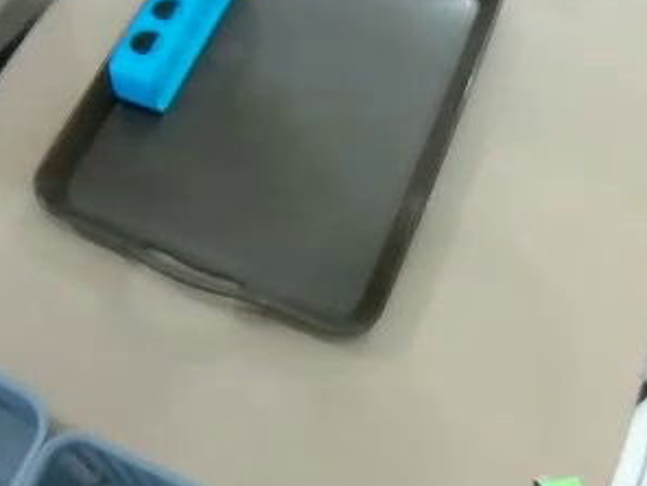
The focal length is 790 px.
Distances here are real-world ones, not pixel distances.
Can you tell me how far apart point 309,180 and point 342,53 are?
0.428 ft

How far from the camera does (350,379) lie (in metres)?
0.580

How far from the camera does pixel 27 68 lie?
65.9cm

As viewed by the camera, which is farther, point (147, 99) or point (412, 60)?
point (412, 60)

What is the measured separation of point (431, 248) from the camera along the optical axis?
626 mm

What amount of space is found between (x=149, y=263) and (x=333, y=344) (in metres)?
0.148

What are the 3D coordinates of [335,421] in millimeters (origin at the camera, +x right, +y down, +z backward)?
(10, 129, -567)

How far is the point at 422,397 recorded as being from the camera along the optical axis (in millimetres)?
579

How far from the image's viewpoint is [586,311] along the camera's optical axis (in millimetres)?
619

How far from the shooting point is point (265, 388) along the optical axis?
0.571 m

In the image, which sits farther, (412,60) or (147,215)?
(412,60)

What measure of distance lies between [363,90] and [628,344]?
305 mm

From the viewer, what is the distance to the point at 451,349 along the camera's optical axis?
1.956 ft

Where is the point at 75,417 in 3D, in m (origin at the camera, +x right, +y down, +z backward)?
(-0.180, 0.126, -0.549)

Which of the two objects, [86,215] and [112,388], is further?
[86,215]

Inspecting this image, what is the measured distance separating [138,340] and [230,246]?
101 millimetres

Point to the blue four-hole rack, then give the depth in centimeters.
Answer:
(180, 18), 61.8 centimeters

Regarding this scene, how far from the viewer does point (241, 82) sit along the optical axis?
66.6 centimetres
